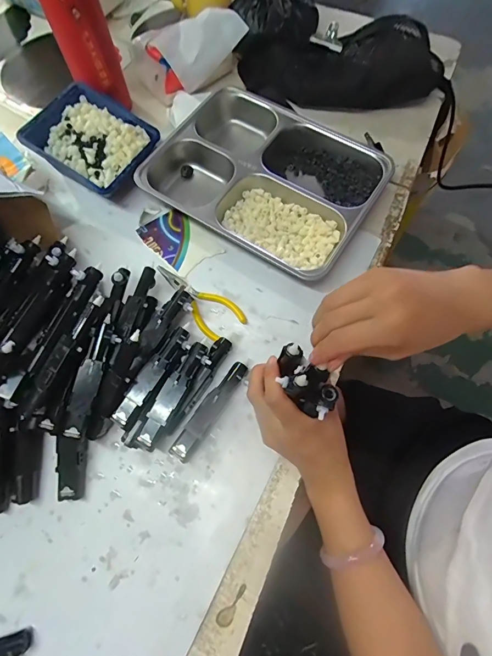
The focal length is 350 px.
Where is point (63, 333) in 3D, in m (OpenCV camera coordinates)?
(-0.181, 0.005, 0.350)

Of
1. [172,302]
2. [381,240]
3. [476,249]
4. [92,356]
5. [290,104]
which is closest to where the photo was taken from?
[92,356]

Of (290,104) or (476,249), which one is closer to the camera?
(290,104)

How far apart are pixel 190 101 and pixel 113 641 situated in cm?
63.2

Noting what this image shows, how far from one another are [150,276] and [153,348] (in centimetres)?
9.0

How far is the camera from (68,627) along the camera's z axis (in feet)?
1.090

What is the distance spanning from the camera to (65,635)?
330 mm

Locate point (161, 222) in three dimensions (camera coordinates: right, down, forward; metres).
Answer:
(-0.112, -0.140, 0.467)

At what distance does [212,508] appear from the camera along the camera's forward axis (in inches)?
14.31

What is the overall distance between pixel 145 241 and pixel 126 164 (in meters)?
0.098

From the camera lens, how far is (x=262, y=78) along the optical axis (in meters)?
0.531

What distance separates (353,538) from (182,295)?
29.8cm

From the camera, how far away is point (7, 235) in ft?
1.326

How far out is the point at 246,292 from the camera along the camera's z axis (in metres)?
0.433

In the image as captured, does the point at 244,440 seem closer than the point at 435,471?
Yes

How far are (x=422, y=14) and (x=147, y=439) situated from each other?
93.13 inches

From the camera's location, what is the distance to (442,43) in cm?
54.2

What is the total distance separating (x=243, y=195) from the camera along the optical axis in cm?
46.4

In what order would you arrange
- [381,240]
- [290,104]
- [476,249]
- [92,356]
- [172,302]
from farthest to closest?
[476,249] > [290,104] > [381,240] > [172,302] > [92,356]

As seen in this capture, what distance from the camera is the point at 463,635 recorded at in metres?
0.222

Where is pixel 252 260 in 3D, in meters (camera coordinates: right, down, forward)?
(0.009, -0.084, 0.444)

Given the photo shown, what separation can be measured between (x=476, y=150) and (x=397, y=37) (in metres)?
0.968
